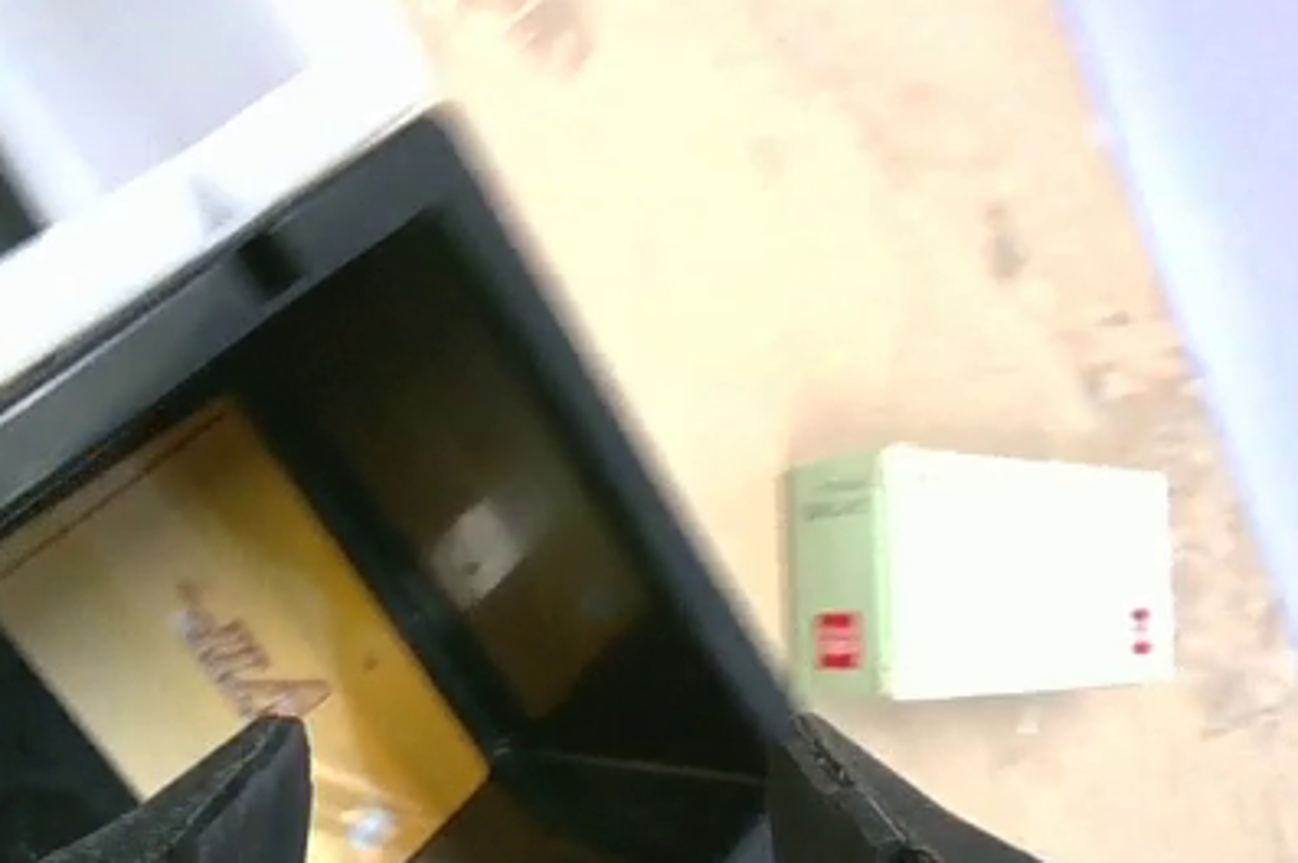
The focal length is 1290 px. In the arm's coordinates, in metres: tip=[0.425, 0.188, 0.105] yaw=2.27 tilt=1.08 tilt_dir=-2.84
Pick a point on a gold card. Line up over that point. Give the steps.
Gold card: at (181, 603)
Going straight down, the gripper lands at: (233, 720)
Gap right in the picture ~ -0.010 m
Gap up in the picture ~ 0.020 m
Picture right, in the arm's axes = (cos(yaw), sin(yaw)) = (cos(2.27), sin(2.27)) = (-0.644, 0.765)
Picture up, in the arm's axes = (-sin(yaw), cos(yaw)) = (-0.765, -0.644)
Move = gap right * picture right + gap up * picture up = -0.010 * (-0.644, 0.765) + 0.020 * (-0.765, -0.644) = (-0.009, -0.021) m
Goal = tip + move = (0.425, 0.188) + (-0.009, -0.021) = (0.416, 0.167) m
Distance to move = sqrt((-0.009)**2 + (-0.021)**2) = 0.023 m
Lined up before moving (within 0.02 m)? 0.023 >= 0.02, so no
